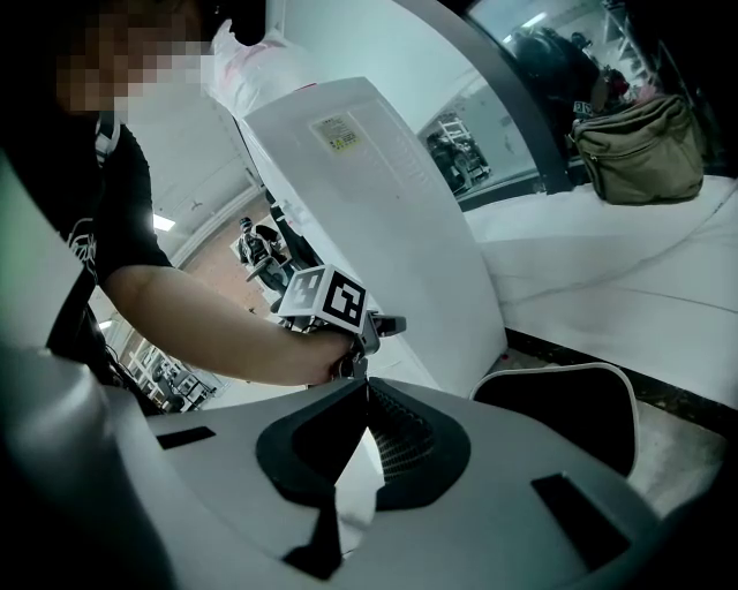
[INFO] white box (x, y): (382, 218)
